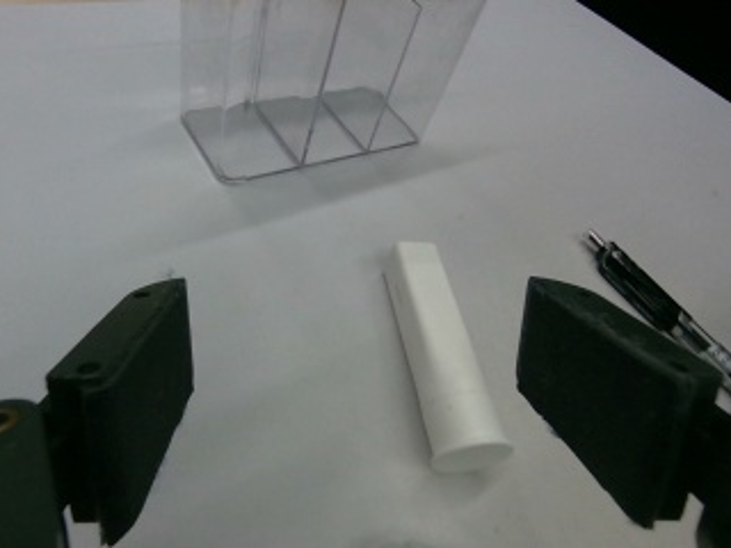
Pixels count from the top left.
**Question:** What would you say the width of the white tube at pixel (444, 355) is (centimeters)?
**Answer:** About 2.4 centimeters across.

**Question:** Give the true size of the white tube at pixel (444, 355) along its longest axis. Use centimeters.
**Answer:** Roughly 8.9 centimeters at its longest.

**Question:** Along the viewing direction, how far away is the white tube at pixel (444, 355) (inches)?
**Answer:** The camera is 6.8 inches from the white tube at pixel (444, 355).

